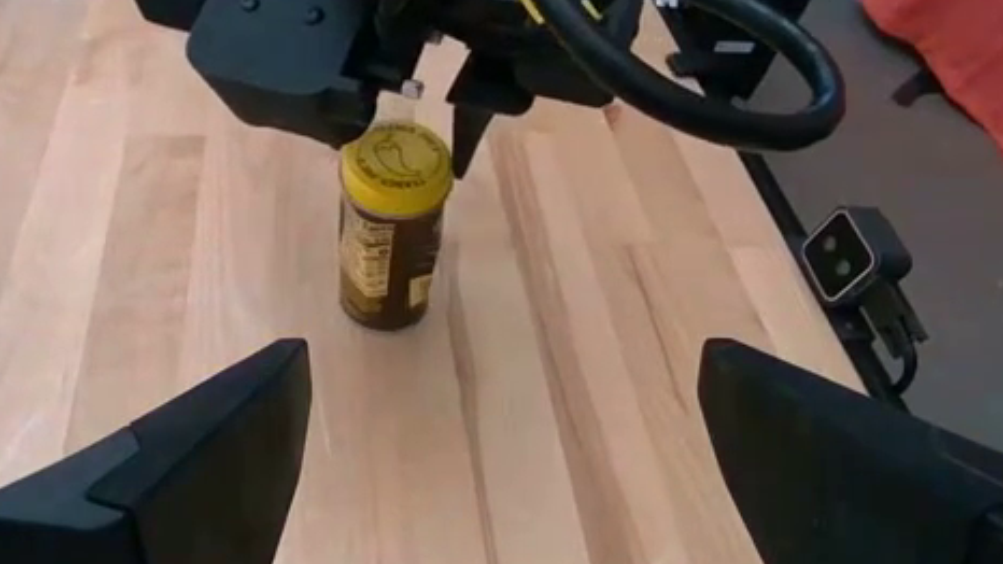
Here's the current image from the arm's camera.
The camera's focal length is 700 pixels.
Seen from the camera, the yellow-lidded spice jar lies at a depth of 30.2 centimeters.
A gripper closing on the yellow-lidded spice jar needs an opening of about 4.6 centimeters.
